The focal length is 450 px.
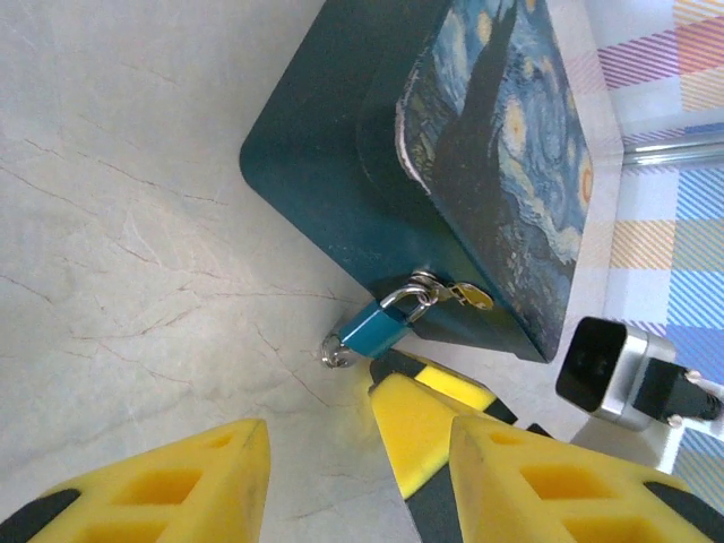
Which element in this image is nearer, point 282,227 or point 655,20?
point 282,227

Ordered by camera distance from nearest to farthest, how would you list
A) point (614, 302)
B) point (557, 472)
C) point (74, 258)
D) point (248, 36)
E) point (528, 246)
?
1. point (557, 472)
2. point (74, 258)
3. point (248, 36)
4. point (528, 246)
5. point (614, 302)

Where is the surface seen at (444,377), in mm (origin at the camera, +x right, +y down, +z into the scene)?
(43, 51, 218)

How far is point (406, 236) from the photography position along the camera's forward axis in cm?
15.5

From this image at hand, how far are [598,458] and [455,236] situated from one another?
83 millimetres

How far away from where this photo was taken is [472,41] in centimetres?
14.1

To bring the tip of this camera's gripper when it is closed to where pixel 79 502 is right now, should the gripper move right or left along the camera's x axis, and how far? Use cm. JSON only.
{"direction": "left", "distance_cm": 3.9}

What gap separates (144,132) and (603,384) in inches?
7.87

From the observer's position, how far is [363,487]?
0.763ft

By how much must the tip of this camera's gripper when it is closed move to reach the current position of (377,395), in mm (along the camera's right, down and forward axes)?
(7, 11, 75)

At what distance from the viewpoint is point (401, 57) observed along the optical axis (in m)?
0.125

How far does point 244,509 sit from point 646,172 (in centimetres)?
89.6

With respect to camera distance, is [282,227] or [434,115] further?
[282,227]

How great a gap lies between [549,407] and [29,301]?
0.485 meters

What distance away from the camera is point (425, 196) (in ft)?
0.418

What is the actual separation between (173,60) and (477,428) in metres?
0.142

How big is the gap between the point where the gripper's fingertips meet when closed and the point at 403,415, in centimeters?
6.9

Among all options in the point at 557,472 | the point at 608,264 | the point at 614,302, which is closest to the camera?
the point at 557,472

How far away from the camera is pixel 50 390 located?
0.122 m

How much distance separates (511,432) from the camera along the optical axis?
0.263 ft

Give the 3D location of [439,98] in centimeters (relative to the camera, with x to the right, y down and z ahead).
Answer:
(2.4, -5.1, 12.8)

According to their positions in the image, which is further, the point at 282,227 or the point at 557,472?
the point at 282,227

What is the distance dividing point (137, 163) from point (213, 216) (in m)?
0.030

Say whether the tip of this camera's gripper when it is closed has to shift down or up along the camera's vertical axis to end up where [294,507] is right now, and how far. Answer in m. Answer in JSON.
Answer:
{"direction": "down", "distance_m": 0.068}

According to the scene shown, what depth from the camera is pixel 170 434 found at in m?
0.149

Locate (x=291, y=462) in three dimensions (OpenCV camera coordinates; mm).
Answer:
(-28, 82, 192)

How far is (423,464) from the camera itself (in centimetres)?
14.5
